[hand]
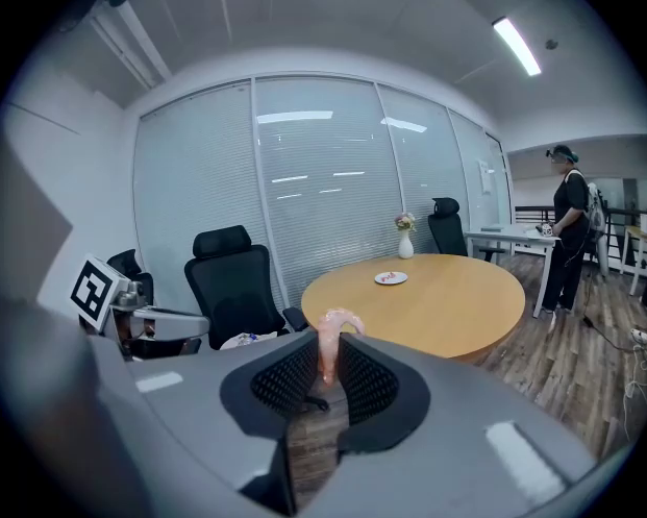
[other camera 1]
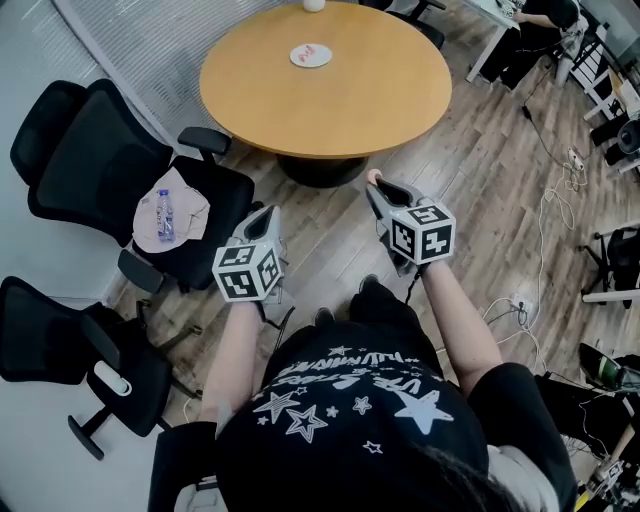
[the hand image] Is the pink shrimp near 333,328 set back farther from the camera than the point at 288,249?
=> no
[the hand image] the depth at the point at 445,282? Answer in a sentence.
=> That's 544 mm.
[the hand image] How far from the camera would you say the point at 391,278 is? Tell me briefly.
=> Estimated at 700 mm.
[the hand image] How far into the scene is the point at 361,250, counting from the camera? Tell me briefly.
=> Roughly 1167 mm.
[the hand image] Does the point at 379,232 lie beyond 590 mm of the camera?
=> yes
